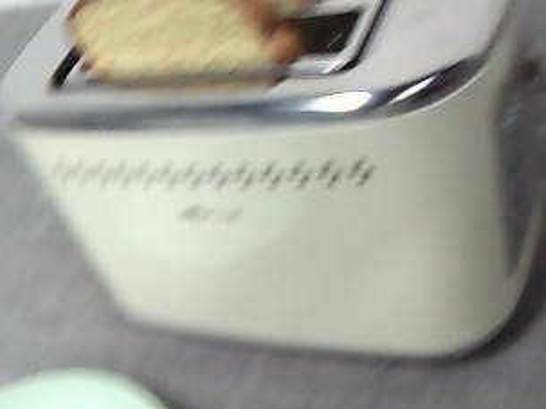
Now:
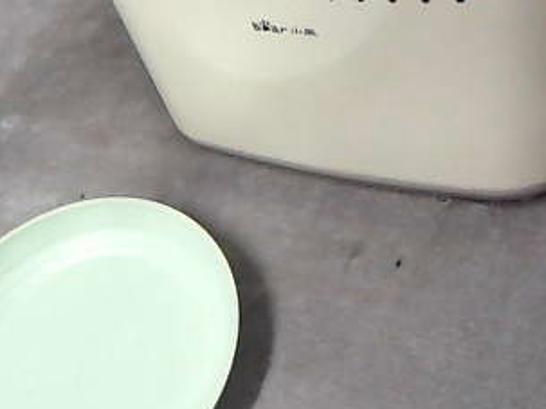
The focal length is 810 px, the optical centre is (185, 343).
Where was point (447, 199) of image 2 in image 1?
[383, 361]
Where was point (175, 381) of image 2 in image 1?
out of view
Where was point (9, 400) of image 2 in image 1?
out of view
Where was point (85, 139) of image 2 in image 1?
[36, 325]
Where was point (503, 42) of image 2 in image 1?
[411, 214]
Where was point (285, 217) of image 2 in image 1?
[231, 387]
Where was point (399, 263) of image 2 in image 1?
out of view
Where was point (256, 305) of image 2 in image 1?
out of view
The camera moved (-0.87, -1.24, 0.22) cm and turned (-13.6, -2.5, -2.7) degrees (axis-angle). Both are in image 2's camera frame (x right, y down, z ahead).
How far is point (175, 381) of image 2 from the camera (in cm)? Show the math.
Match in image 1: out of view, so can't triangulate
Estimated depth ≈ 42.9 cm
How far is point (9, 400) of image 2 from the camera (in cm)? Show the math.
Match in image 1: out of view, so can't triangulate
Estimated depth ≈ 46.5 cm
